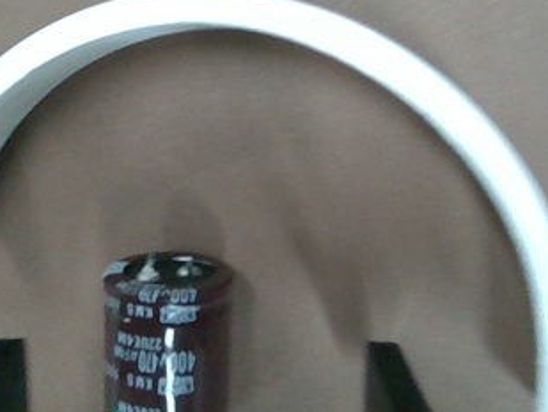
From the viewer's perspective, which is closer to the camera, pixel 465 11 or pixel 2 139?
pixel 465 11

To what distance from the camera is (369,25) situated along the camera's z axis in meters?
0.153

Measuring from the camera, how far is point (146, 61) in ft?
0.541

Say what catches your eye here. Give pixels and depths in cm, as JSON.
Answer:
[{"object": "white curved bracket", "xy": [252, 11], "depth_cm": 13.7}, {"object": "dark capacitor", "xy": [169, 366], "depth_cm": 15.1}]

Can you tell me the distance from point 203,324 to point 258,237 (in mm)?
27

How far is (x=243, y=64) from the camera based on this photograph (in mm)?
160

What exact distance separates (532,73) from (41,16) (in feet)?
0.387

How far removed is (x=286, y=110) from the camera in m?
0.161

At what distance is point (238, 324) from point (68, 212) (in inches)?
2.07

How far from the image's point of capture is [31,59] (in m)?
0.146

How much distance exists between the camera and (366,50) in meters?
0.133

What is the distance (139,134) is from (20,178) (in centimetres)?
3.7

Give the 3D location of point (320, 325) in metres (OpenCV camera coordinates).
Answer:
(0.011, 0.028, 0.171)

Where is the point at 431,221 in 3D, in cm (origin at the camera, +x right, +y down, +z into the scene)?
(3.6, 0.3, 16.0)

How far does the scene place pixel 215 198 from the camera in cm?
16.9

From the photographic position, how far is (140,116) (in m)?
0.168

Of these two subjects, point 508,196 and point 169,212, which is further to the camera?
point 169,212

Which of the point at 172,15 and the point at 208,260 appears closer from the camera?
the point at 172,15
